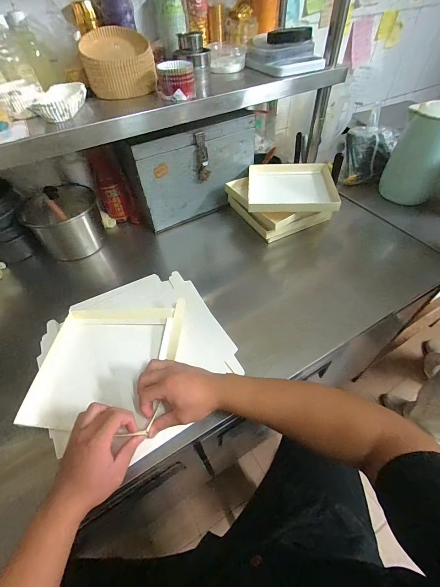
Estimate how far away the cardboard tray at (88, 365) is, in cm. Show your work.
Opposite edges: (14, 422), (184, 301)
True size ≈ 39.9 cm
Size in pixels = sqrt((184 - 14)^2 + (422 - 301)^2) = 209 px
Focal length ≈ 270 px
Depth = focal length * true size / size in pixels = 270 * 39.9 / 209 = 51.5 cm
